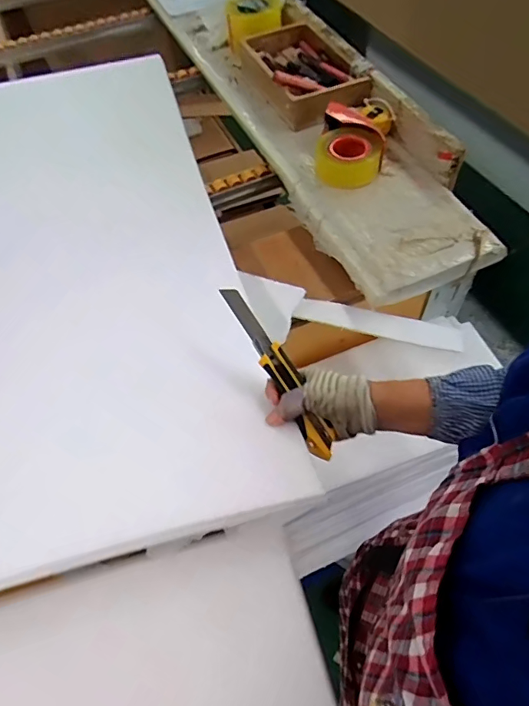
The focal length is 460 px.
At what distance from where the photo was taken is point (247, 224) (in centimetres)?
157.3

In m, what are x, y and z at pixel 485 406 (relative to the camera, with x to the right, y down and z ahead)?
(0.207, 0.050, 0.425)

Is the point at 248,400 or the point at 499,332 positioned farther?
the point at 499,332

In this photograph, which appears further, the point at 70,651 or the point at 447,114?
the point at 447,114

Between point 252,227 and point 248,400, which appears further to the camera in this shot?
point 252,227

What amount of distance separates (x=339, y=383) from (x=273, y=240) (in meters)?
0.449

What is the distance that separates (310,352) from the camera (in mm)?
919

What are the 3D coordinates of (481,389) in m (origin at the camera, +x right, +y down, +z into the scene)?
(0.209, 0.035, 0.438)

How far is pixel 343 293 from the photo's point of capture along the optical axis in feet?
2.567

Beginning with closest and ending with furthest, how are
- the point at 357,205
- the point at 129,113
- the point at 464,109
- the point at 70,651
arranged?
the point at 70,651
the point at 357,205
the point at 129,113
the point at 464,109

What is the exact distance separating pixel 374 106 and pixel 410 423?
2.279 ft

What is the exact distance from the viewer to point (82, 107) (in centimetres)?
109.5

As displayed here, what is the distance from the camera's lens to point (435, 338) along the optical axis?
0.752 m

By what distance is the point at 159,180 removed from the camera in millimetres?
1050

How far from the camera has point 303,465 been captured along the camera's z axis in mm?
457

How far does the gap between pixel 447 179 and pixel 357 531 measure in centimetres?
70.5

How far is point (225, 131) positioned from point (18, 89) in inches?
39.76

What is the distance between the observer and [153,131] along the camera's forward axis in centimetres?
105.9

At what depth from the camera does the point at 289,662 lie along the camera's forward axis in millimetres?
412

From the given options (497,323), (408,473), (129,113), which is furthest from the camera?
(497,323)

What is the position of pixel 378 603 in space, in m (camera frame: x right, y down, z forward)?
(0.123, 0.269, 0.484)

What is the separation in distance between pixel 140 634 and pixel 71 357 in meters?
0.526

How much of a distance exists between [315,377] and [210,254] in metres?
0.559
